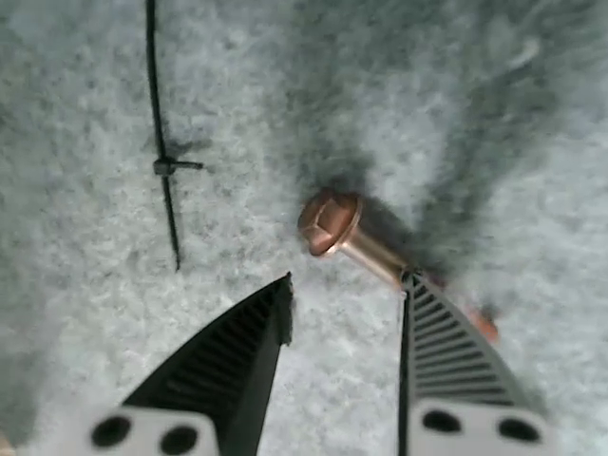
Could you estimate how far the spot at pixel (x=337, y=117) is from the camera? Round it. Roughly 11 centimetres.
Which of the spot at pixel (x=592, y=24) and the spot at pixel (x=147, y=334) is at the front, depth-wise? The spot at pixel (x=592, y=24).
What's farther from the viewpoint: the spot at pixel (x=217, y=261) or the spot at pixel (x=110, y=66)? The spot at pixel (x=217, y=261).
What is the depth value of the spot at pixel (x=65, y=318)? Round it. Roughly 15 centimetres.
